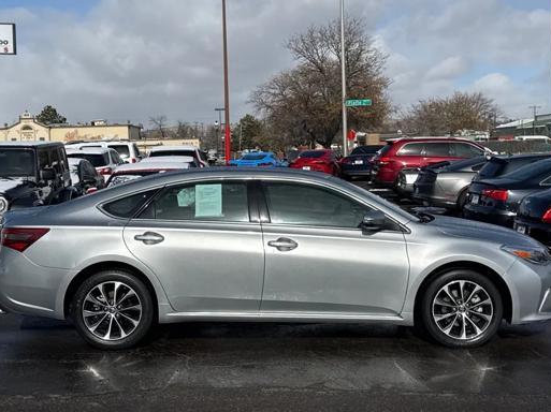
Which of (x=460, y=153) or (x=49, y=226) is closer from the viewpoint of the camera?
(x=49, y=226)

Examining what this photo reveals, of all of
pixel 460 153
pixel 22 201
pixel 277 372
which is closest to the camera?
pixel 277 372

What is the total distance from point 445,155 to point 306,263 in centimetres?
1472

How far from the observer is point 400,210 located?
19.9ft

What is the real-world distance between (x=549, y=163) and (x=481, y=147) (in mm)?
8225

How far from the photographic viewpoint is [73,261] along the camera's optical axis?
576 cm

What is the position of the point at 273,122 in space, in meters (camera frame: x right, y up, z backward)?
(-0.17, 6.52, -53.10)

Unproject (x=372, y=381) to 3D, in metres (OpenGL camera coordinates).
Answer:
(0.73, -1.33, -5.17)

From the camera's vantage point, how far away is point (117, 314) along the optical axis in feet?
19.3

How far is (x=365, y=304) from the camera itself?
576cm

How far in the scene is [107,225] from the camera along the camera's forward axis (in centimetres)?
586

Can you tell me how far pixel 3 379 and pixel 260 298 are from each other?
2107 mm

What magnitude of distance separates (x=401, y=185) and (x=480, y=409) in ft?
43.8

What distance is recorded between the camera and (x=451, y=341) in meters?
5.85

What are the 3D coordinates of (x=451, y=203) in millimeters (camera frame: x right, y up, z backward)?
(3853, 60, -14886)

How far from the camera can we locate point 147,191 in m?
6.02

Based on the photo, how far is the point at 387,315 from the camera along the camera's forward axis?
580 cm

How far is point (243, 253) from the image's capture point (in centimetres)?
575

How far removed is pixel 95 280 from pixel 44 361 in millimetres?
773

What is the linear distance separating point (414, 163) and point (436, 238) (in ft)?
46.1

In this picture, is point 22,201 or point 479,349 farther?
point 22,201

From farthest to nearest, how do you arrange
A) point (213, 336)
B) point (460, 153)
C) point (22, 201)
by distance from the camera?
1. point (460, 153)
2. point (22, 201)
3. point (213, 336)
